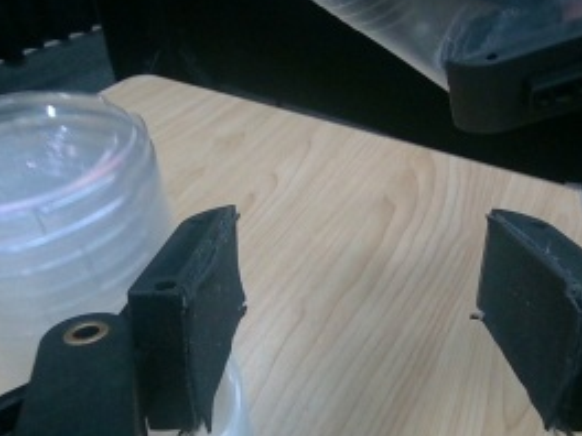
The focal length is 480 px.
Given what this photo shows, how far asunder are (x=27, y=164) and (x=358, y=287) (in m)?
0.243

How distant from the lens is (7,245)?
0.080 metres

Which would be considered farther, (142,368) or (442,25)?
(442,25)

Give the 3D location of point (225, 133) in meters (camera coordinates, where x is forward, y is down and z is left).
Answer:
(0.468, -0.082, 0.062)

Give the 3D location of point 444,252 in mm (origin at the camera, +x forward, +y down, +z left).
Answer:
(335, 24, -109)

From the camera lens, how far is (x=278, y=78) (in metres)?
1.295

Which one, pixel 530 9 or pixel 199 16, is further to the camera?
pixel 199 16

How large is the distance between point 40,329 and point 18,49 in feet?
8.026

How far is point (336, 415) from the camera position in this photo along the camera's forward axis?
0.242m

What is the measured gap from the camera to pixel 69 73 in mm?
2061

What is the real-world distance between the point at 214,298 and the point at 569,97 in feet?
0.345

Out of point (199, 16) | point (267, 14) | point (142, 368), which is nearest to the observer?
point (142, 368)

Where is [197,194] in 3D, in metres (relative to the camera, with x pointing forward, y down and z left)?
(0.391, -0.018, 0.075)

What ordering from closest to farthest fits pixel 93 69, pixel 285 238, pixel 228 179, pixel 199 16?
pixel 285 238 < pixel 228 179 < pixel 199 16 < pixel 93 69

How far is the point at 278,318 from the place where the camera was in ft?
0.959

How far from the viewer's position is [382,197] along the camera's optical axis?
0.387m

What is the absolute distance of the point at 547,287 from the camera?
3.03 inches

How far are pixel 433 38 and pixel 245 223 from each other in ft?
0.840

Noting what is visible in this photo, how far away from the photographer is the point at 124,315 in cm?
7.4

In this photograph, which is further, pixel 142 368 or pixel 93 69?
pixel 93 69

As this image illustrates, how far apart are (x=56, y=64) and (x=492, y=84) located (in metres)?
2.369

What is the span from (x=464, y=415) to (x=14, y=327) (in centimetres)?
22.1

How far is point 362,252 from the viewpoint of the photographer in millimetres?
336
